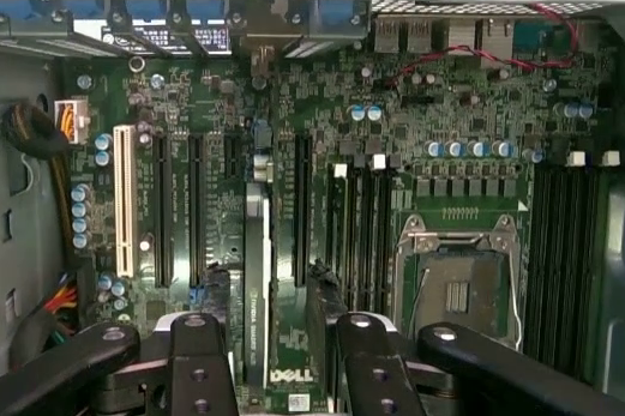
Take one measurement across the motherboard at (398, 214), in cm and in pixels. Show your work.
Real size ≈ 29.8 cm
Edge pixels: (73, 231), (577, 206)
Apparent size = √((577 - 73)² + (231 - 206)²) = 505 px
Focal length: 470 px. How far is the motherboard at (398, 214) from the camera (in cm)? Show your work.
Depth = focal length × real size / apparent size = 470 × 29.8 / 505 = 27.7 cm
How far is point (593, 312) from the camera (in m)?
0.287
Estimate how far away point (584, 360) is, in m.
0.289
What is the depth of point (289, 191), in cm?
27.7
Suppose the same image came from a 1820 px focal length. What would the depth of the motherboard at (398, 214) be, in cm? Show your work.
Depth = focal length × real size / apparent size = 1820 × 29.8 / 505 = 107.4 cm
